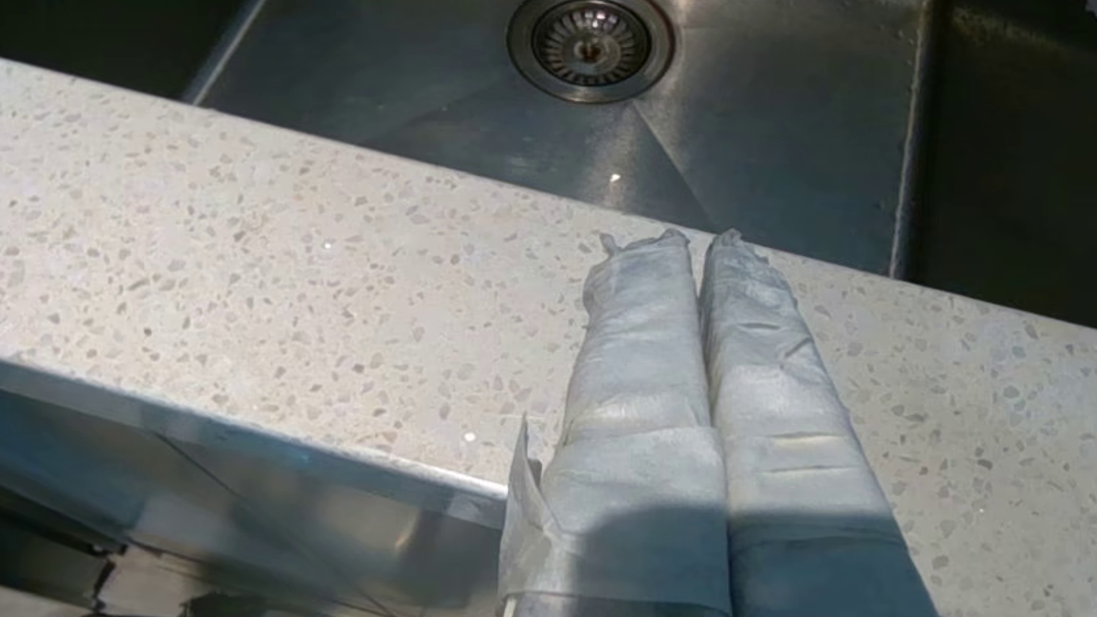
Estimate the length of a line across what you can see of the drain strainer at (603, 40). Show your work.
Actual size: about 11.8 cm
Endpoints: (508, 40), (671, 40)
Size in the image = 671 - 508 = 163 px
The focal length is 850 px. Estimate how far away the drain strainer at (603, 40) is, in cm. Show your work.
Depth = focal length * actual size / size in the image = 850 * 11.8 / 163 = 61.5 cm
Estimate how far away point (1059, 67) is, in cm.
39.5
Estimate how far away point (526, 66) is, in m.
0.60
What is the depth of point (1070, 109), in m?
0.37
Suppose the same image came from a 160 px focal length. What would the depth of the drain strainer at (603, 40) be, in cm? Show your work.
Depth = focal length * actual size / size in the image = 160 * 11.8 / 163 = 11.6 cm
